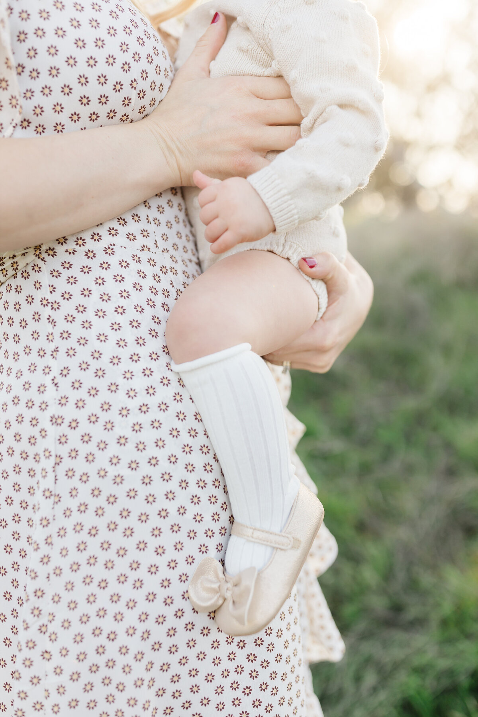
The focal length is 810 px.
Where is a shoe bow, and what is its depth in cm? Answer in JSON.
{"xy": [221, 588], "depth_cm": 58.0}
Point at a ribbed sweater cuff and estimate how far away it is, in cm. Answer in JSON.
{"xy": [275, 198], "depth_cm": 60.9}
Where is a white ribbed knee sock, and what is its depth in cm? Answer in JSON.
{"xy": [244, 442], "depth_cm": 59.7}
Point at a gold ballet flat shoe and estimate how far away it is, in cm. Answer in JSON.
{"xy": [252, 584], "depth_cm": 57.3}
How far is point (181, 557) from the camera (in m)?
0.58
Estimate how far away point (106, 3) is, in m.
0.61
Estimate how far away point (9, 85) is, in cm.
57.2
